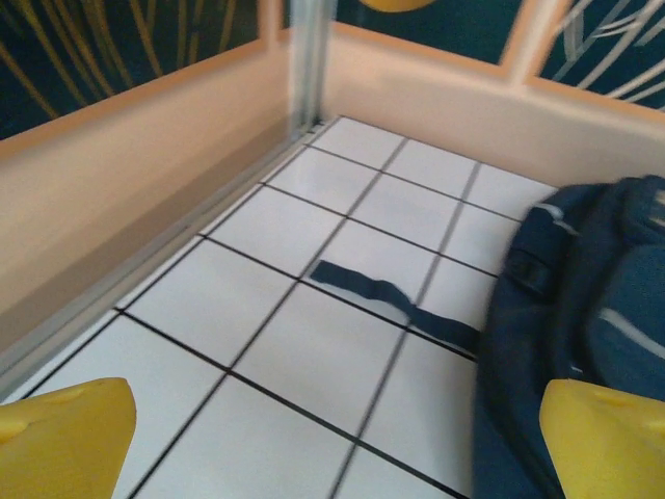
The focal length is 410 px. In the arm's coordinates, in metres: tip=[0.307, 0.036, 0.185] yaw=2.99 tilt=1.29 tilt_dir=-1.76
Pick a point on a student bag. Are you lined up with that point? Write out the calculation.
Student bag: at (592, 312)
Spot straight below the gripper: below the picture
Error right in the picture ≈ 0.162 m
Error up in the picture ≈ 0.107 m
Picture right, in the arm's axes = (cos(yaw), sin(yaw)) = (cos(2.99), sin(2.99)) = (-0.989, 0.151)
Picture up, in the arm's axes = (-sin(yaw), cos(yaw)) = (-0.151, -0.989)
Move = error right · picture right + error up · picture up = 0.162 · (-0.989, 0.151) + 0.107 · (-0.151, -0.989) = (-0.176, -0.081) m
Goal = tip + move = (0.307, 0.036) + (-0.176, -0.081) = (0.131, -0.045) m
Distance to move = √((-0.176)² + (-0.081)²) = 0.194 m
Lined up (within 0.02 m)? 0.194 ≥ 0.02, so no
